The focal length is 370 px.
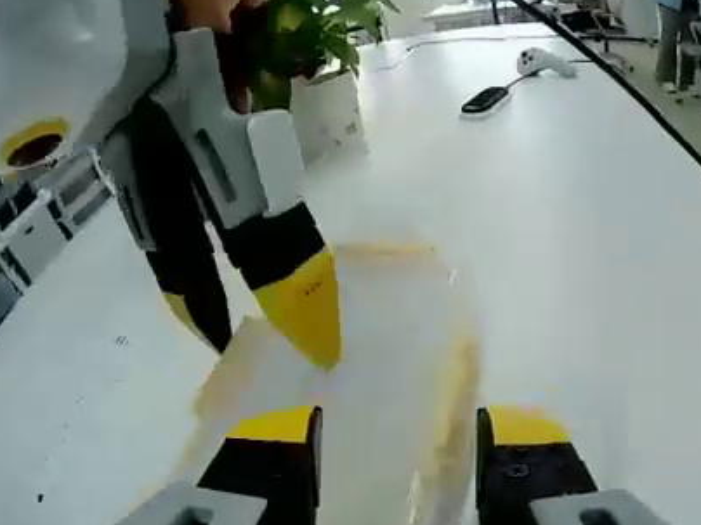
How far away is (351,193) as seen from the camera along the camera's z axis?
41.8 cm

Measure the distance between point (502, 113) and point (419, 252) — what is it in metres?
0.322

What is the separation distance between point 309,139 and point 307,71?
0.099m

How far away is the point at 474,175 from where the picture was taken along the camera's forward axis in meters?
0.369

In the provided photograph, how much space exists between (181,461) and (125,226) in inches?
21.83

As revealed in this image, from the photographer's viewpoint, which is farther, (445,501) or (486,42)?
(486,42)

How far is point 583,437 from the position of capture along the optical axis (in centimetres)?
14.9

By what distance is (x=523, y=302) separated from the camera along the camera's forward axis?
0.756 feet

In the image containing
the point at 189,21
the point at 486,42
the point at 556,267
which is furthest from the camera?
the point at 486,42

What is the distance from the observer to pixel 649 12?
8.379 feet

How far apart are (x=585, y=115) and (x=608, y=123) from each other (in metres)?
0.045

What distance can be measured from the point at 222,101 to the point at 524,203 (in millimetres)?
290

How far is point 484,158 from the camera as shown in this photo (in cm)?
39.2

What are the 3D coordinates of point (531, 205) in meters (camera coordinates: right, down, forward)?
(0.164, -0.051, 0.303)

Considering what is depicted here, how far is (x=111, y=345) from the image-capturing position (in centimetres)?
34.5

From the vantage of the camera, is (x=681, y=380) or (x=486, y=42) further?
(x=486, y=42)

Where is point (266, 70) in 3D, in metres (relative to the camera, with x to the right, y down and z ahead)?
(-0.114, -0.239, 0.412)

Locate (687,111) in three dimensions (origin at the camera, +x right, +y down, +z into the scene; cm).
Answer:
(238.4, -106.4, 161.7)

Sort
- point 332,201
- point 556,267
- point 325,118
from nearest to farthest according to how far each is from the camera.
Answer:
point 556,267, point 332,201, point 325,118

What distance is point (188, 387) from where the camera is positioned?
0.268 meters

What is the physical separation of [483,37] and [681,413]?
1304 millimetres

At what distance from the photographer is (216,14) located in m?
0.097

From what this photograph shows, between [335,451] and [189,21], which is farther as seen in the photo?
[335,451]
